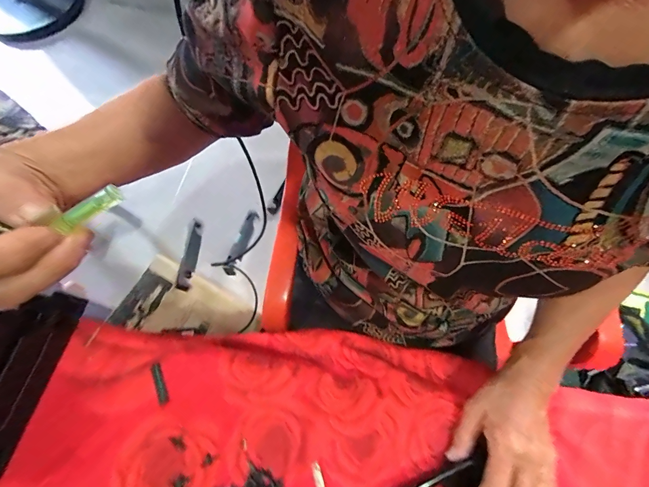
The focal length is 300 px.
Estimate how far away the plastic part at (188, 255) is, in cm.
71.6
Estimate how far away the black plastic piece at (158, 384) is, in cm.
34.5
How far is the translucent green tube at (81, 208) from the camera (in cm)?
15.6
